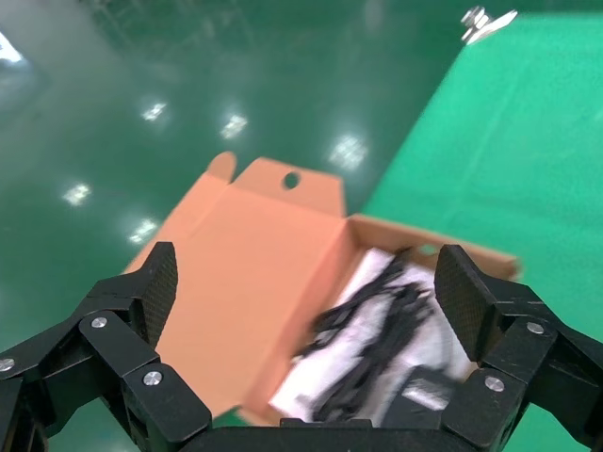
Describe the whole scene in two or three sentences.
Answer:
An open brown cardboard box holding black cables and some pale packaging sits at the edge of a bright green surface. Beyond it is a shiny dark green floor with bright light reflections, and a metal clip is at the edge of the green surface. The black jaws of a gripper reach in from the bottom left and right.
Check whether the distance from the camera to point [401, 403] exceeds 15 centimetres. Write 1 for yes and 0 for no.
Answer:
1
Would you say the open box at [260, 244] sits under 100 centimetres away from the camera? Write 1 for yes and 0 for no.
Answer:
1
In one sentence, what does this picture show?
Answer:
It shows a black gripper in front of an open cardboard box with dark cables inside, on a green surface.
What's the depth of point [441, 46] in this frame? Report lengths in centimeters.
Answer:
65.1 centimetres
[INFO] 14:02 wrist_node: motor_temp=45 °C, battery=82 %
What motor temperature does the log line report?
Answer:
The log line reports a motor temperature of 45 °C.
